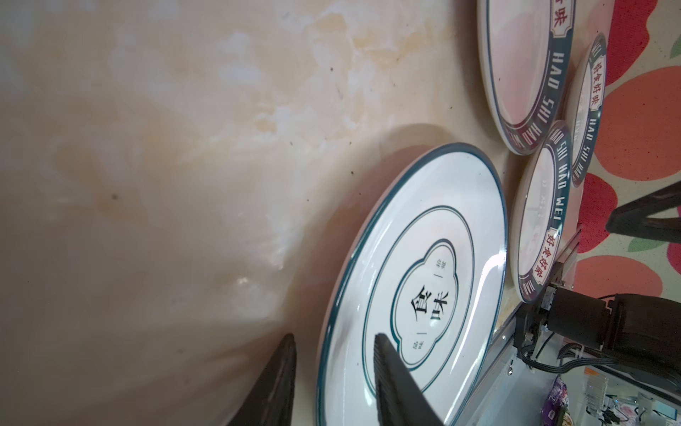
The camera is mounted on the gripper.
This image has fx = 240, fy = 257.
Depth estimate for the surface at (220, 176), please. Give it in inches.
Approx. 2.9 in.
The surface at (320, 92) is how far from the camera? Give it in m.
Approx. 0.090 m.
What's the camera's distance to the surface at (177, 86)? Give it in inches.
Approx. 2.5 in.
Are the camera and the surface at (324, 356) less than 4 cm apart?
No.
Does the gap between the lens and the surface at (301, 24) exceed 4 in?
No.
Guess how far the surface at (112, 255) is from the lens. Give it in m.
Approx. 0.060 m.
